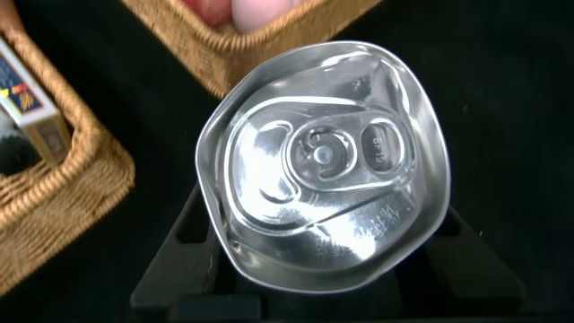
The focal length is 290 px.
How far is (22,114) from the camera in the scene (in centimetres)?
15.0

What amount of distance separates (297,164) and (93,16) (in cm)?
27.7

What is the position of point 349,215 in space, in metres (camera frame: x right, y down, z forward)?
(0.018, 0.015, 0.077)

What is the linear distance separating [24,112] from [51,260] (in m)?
0.098

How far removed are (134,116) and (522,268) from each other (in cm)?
33.6

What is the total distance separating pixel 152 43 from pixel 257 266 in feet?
0.809

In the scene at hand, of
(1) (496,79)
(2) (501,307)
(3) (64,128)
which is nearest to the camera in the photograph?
(2) (501,307)

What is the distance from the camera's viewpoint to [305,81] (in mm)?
93

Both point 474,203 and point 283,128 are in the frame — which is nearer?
point 283,128

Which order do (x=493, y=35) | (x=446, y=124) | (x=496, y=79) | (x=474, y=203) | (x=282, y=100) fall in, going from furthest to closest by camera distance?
(x=493, y=35) → (x=496, y=79) → (x=446, y=124) → (x=474, y=203) → (x=282, y=100)

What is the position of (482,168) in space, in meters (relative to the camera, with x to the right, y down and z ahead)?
(0.184, 0.007, 0.262)

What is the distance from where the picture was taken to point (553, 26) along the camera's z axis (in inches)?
13.61

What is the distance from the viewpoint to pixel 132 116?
0.754ft

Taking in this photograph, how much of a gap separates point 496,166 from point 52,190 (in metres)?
0.335

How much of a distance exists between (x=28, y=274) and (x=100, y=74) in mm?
155

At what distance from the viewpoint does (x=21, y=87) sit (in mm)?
154

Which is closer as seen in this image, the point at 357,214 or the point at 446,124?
the point at 357,214

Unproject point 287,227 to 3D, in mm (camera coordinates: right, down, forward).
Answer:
(2, 18, 78)

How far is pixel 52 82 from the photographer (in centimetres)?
15.8

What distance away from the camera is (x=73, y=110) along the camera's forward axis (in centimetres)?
15.4

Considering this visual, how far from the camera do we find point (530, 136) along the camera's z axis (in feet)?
0.927

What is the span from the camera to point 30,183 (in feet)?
0.644

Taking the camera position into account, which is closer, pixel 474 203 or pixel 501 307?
pixel 501 307
